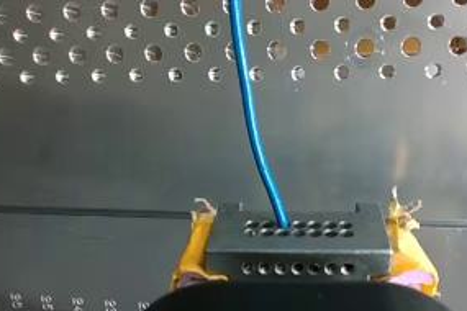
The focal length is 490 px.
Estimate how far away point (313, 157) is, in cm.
23.4
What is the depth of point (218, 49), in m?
0.23
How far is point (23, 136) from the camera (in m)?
0.26
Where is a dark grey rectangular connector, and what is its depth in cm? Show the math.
Position in the image: (333, 246)
Edges: (208, 243), (387, 241)
Apparent size = √((387 - 208)² + (243 - 241)²) = 179 px
Physical size ≈ 4.4 cm
Depth = focal length · physical size / apparent size = 490 · 4.4 / 179 = 12.0 cm
